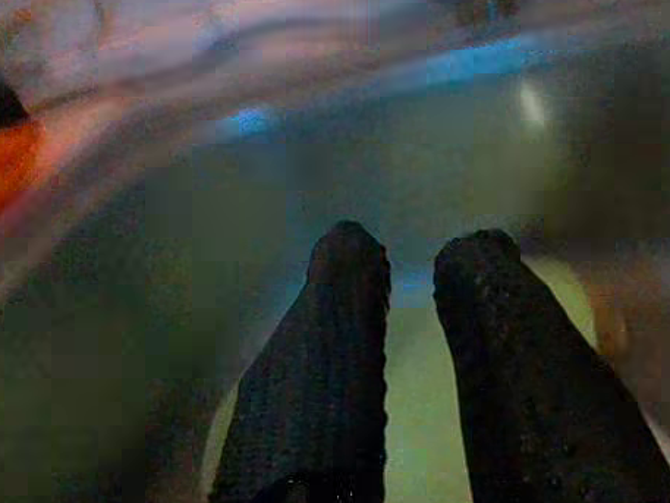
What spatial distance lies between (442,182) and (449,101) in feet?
0.15

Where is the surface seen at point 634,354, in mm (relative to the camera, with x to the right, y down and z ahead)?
(169, 58, 323)

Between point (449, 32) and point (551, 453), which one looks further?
point (449, 32)

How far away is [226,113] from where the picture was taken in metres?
0.36

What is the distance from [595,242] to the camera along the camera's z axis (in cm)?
32.3

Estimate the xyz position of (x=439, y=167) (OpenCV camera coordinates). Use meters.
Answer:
(0.058, -0.047, 0.320)

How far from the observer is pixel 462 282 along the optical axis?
0.09 m

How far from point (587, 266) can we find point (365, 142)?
0.15 m

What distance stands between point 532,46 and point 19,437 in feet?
0.99

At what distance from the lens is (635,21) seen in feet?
0.91

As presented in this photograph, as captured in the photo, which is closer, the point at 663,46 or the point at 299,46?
the point at 663,46

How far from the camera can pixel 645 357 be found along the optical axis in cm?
32.0

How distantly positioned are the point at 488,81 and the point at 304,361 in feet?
0.84

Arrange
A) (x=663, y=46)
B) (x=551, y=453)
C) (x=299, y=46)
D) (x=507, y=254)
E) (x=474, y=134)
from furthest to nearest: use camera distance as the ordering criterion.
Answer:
(x=299, y=46)
(x=474, y=134)
(x=663, y=46)
(x=507, y=254)
(x=551, y=453)

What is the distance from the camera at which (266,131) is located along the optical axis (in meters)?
0.33

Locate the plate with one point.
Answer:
[424, 420]

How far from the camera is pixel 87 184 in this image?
0.35 metres

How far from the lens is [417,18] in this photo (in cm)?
35.0
